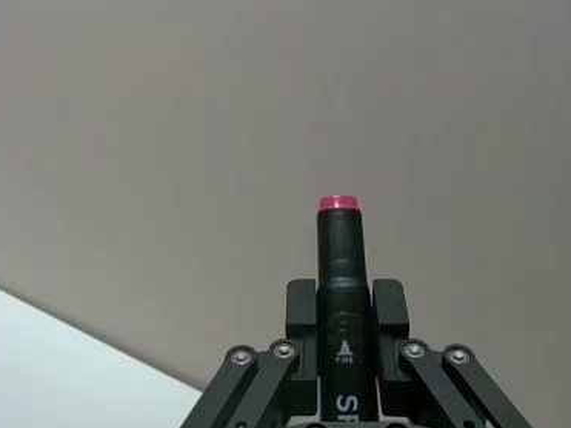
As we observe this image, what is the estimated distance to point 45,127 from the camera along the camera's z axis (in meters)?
0.49

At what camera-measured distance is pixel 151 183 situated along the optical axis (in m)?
0.44

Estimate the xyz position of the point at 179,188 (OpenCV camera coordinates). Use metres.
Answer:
(-0.075, -0.018, 0.430)

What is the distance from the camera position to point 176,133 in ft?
1.37

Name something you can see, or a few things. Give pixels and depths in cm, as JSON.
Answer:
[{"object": "pen", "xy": [340, 264], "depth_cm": 17.1}]

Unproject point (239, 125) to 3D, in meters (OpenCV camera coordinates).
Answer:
(-0.030, -0.058, 0.390)

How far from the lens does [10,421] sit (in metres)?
0.42

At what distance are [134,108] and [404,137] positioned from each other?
20.3 cm

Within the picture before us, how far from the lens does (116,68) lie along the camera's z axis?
43.2cm

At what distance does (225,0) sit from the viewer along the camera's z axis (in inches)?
14.59

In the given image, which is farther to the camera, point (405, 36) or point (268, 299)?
point (268, 299)

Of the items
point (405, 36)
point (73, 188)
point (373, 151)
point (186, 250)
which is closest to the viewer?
point (405, 36)

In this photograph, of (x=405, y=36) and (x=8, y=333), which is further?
(x=8, y=333)

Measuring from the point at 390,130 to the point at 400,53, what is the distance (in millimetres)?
43

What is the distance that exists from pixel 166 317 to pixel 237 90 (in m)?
0.19

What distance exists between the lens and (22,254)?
54.4cm

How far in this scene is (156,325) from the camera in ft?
1.58

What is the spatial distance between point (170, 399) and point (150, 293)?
3.14 inches
